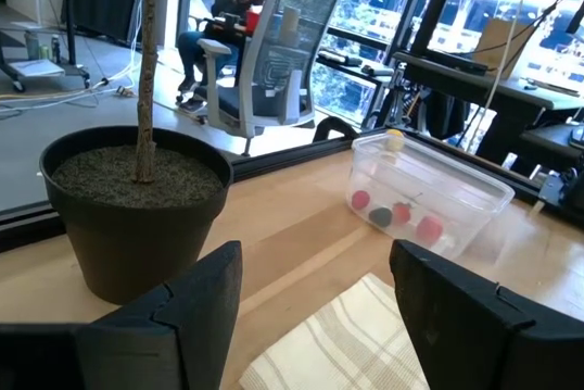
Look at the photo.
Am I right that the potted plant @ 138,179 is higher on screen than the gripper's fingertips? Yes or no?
Yes

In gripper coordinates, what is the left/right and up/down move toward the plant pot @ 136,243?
Left by 0.093 meters, then down by 0.039 meters

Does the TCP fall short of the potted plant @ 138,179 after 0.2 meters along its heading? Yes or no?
No

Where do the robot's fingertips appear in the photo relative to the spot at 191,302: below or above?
Above

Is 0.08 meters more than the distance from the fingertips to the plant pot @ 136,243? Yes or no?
No

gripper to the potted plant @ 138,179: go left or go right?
Left

